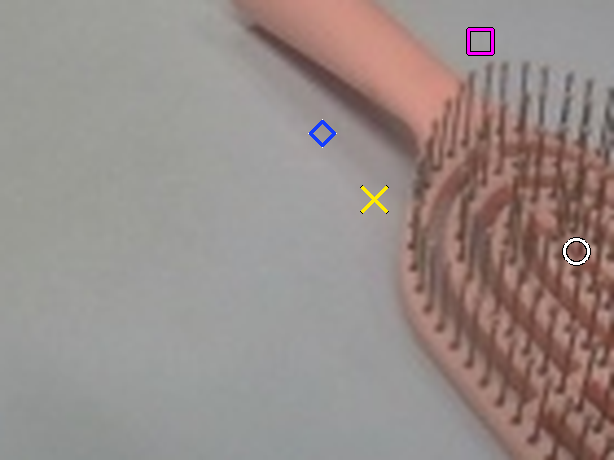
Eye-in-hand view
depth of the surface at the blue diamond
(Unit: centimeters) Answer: 25.4 cm.
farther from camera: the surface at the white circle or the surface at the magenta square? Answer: The surface at the magenta square.
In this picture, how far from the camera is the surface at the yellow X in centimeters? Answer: 23.4 cm.
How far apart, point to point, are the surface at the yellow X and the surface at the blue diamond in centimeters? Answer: 3.0 cm.
